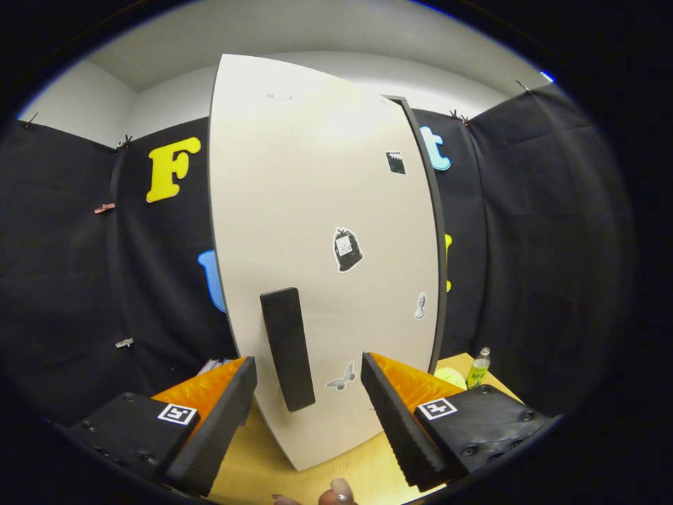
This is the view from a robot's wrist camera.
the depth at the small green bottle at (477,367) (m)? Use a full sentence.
In camera coordinates, the small green bottle at (477,367) has a depth of 0.513 m.
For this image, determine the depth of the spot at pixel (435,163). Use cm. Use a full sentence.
The spot at pixel (435,163) is at a depth of 89.3 cm.
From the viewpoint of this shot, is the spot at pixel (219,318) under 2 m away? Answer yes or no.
yes
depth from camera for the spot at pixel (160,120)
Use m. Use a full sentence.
The distance between the lens and the spot at pixel (160,120) is 0.678 m.
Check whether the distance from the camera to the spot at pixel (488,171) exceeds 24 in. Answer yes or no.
yes
